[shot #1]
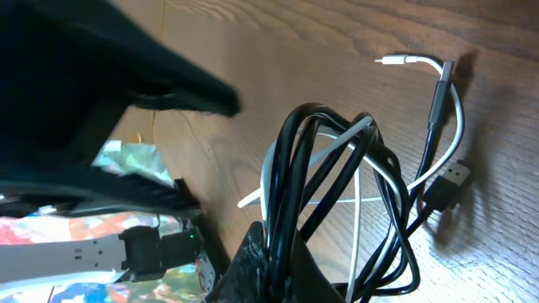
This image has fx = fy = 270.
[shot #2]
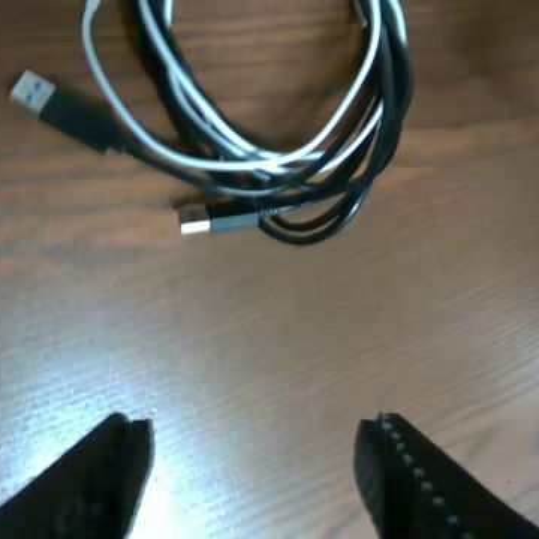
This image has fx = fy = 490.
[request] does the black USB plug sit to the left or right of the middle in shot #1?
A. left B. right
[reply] B
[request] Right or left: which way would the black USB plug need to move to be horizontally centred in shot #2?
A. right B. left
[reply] A
